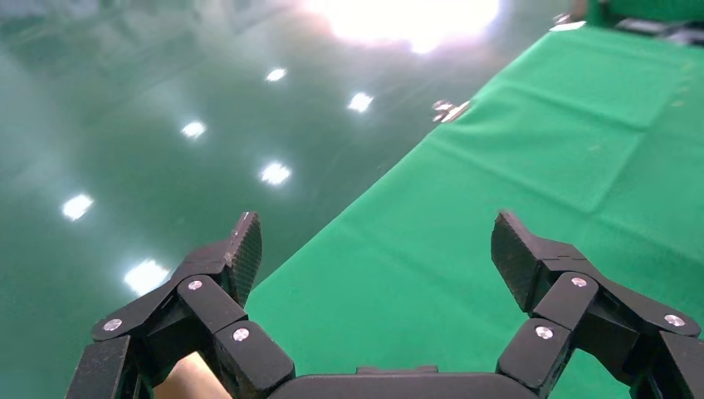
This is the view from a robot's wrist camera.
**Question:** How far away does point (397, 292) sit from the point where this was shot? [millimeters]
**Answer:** 529 millimeters

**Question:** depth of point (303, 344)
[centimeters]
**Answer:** 48.9 centimeters

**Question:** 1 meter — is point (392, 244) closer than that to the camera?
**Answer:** Yes

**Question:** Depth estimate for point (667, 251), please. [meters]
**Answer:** 0.539 meters

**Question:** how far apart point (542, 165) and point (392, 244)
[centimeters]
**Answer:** 32.6 centimeters

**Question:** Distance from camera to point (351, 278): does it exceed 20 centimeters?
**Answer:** Yes

